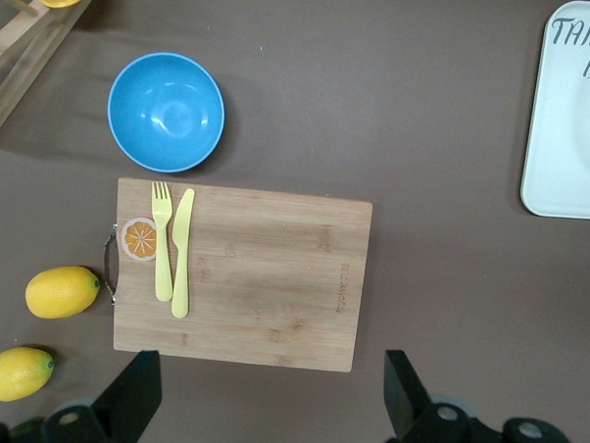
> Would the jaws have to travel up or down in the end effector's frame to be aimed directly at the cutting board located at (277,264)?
Down.
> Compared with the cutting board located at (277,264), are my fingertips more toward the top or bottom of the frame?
Bottom.
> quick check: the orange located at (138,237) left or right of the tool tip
Left.
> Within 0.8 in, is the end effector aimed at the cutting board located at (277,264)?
No.
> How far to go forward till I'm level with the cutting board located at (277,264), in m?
0.333 m.
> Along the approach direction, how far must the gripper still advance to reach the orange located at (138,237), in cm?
32.5 cm.
